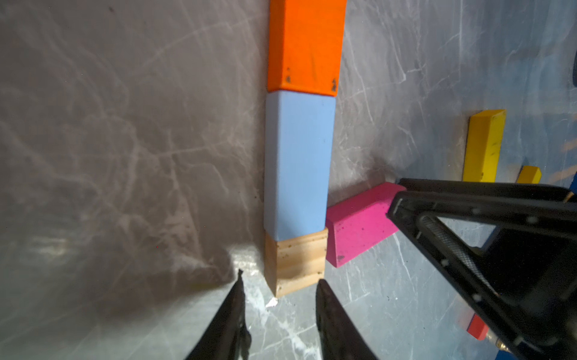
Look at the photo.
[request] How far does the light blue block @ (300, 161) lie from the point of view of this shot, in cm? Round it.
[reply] 9 cm
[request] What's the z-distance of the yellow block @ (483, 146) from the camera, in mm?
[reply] 175 mm
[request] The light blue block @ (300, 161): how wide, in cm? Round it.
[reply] 3 cm
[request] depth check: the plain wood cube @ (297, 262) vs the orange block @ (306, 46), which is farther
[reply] The plain wood cube
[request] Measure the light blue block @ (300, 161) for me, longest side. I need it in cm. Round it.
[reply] 6 cm
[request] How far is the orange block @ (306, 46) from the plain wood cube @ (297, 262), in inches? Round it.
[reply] 4 in
